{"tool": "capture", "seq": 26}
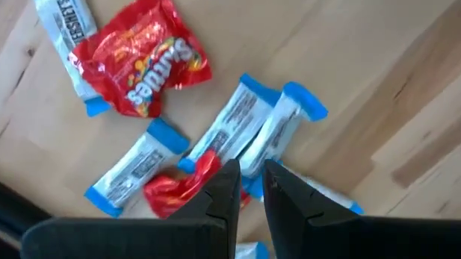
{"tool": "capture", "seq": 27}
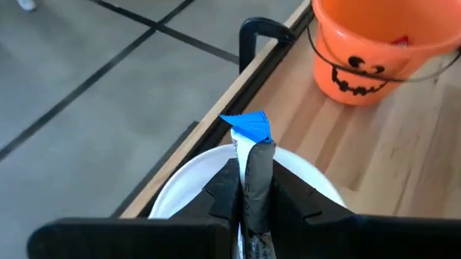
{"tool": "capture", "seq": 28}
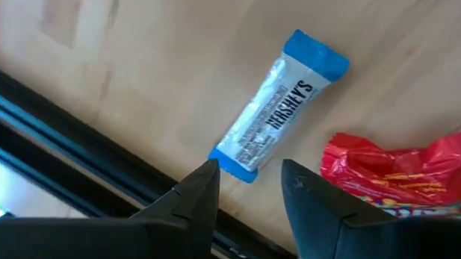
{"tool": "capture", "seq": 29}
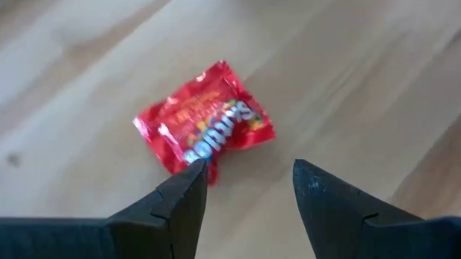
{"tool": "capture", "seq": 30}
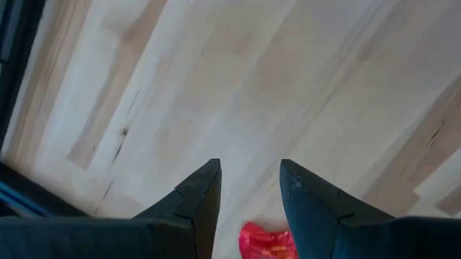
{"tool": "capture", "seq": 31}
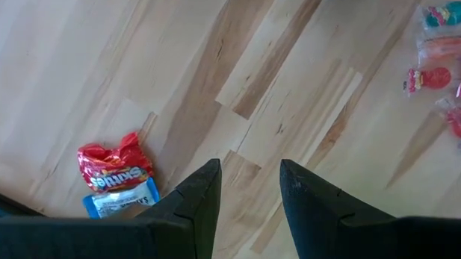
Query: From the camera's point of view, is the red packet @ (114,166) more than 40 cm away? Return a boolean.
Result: False
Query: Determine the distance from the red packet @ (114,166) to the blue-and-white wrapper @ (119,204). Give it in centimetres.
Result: ~4.5 cm
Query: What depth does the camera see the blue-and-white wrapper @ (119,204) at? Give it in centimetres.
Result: ~26.7 cm
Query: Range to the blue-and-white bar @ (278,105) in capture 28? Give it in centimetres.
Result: ~13.0 cm
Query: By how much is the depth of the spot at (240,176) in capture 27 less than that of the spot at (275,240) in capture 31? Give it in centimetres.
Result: 21.8 cm
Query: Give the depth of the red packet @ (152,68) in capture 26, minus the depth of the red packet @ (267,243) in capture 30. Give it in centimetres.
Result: -7.0 cm
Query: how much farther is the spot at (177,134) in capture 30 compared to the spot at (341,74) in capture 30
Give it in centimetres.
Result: ~3.5 cm
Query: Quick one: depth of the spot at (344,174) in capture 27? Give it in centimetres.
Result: ~31.0 cm
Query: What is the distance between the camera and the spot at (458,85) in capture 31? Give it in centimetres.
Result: ~28.1 cm
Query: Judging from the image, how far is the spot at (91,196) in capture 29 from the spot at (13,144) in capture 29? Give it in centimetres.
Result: ~6.8 cm
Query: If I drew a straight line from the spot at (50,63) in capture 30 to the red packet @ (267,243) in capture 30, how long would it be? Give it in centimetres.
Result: ~26.8 cm
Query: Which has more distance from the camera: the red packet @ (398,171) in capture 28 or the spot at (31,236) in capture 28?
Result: The red packet @ (398,171) in capture 28
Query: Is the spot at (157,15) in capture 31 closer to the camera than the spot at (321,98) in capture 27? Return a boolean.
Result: True
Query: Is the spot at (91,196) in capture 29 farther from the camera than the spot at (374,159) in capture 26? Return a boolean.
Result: False
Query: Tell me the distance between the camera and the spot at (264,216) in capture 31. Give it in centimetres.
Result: ~29.8 cm
